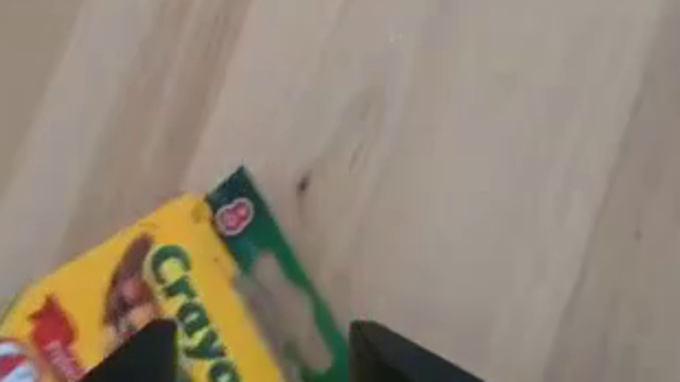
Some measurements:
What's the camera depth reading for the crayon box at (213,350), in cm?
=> I'd estimate 16.0 cm.
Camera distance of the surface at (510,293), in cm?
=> Looks like 16.9 cm.
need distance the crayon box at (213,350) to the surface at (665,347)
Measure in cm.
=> Around 9.8 cm.
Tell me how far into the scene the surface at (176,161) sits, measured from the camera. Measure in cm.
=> Approximately 18.1 cm.
